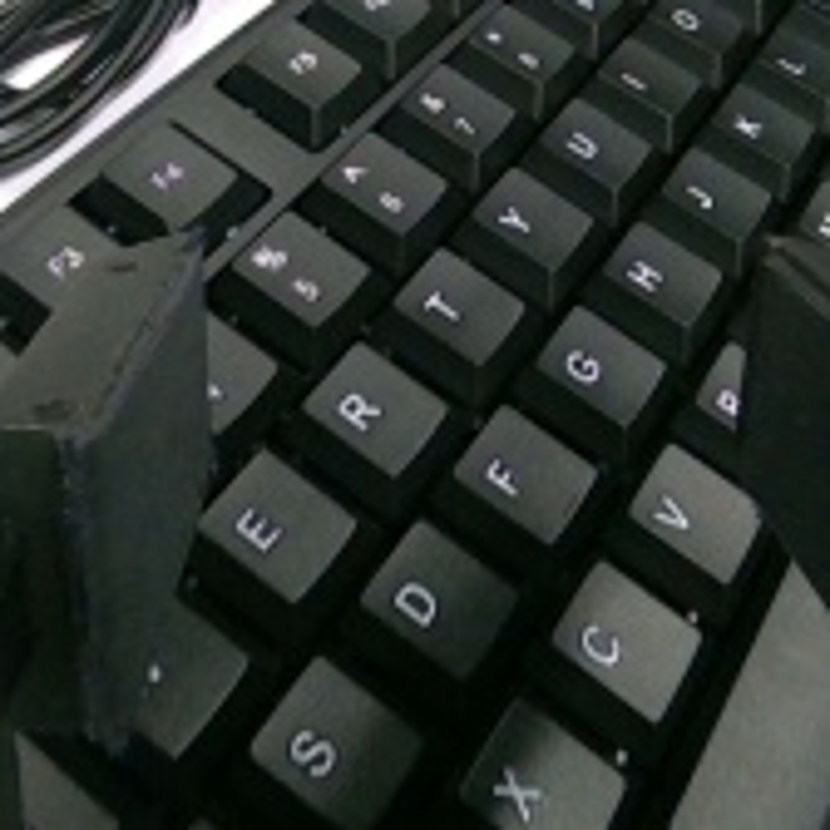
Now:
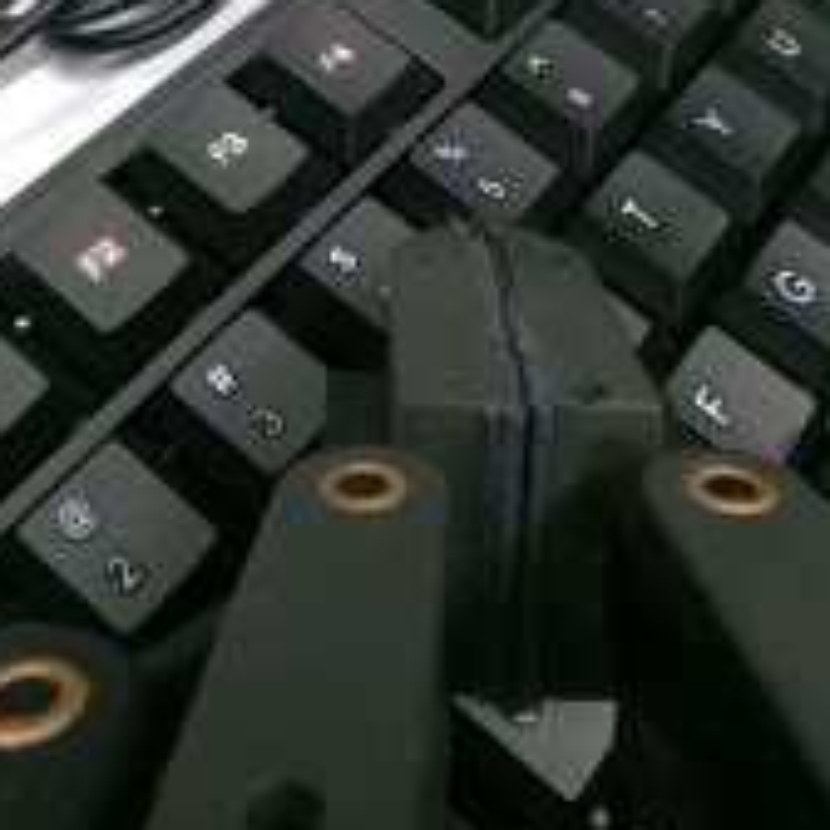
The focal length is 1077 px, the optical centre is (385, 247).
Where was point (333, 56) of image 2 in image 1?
[165, 176]
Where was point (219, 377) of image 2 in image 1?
hidden
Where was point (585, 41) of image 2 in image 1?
[399, 151]
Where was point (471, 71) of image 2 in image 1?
[297, 182]
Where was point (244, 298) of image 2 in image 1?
hidden
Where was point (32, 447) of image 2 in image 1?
out of view
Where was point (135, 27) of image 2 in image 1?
out of view
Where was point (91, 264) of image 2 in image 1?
out of view
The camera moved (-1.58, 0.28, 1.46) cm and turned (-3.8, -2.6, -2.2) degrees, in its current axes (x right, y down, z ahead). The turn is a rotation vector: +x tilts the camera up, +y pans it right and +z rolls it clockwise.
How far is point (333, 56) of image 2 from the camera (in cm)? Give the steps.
Same point in image 1: (165, 176)
Lens distortion: small
Corrected for the turn = (165, 176) rotated by (3.8, 2.6, 2.2) degrees = (218, 97)
Parallax in x = 218 - 333 = -115 px
Pixels from centre = 218 - 385 = -167 px
Depth = (focal length · move right - pixels from centre · move ahead) / parallax = (1077 · (-1.58) - (-167) · 1.46) / (-115) = (-1701.66 - (-243.82)) / (-115) = -1457.84 / (-115) = 12.7 cm
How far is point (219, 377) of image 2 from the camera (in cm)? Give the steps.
Same point in image 1: hidden, so can't triangulate
Depth ≈ 10.6 cm
